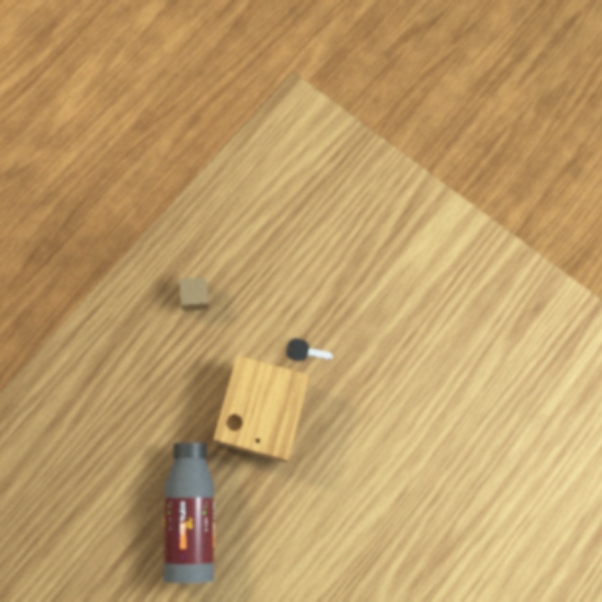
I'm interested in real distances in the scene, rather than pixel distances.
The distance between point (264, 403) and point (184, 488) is 0.10 metres.
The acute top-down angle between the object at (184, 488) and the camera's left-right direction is 89°.
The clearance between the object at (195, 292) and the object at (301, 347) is 0.08 metres.
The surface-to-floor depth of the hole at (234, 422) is 0.01 metres.
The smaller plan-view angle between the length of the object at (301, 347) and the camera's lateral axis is 11°.
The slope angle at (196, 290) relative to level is 0°.
